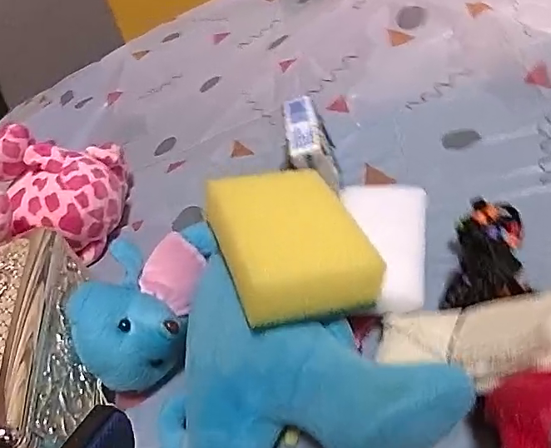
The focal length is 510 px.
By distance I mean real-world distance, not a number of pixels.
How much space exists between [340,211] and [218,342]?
94 millimetres

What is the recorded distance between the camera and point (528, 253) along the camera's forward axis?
282 millimetres

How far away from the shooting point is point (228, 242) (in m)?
0.260

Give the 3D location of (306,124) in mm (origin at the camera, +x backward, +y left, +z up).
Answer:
(-371, -22, 73)

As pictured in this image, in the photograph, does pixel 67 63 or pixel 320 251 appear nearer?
pixel 320 251

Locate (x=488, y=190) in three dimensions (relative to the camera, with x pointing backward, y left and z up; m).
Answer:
(-0.327, -0.144, 0.024)

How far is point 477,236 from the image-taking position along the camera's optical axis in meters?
0.268

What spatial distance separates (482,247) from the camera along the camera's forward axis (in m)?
0.262

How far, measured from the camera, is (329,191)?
28.7 centimetres

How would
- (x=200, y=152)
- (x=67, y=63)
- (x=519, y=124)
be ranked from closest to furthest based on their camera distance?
(x=519, y=124)
(x=200, y=152)
(x=67, y=63)

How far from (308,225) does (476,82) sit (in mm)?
239

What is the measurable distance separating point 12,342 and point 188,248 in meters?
0.138

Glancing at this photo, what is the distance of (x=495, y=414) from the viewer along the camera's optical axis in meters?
0.187

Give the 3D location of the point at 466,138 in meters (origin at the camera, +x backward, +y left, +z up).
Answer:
(-0.367, -0.144, 0.067)

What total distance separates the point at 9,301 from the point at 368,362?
0.705 ft

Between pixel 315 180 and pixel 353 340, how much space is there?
0.098 metres

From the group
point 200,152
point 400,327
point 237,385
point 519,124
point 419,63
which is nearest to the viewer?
point 237,385

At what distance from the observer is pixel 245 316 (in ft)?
0.826

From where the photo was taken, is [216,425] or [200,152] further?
[200,152]

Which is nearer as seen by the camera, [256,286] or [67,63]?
[256,286]

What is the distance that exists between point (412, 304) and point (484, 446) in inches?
3.33

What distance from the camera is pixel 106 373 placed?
0.289 m

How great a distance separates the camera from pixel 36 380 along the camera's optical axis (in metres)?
0.252
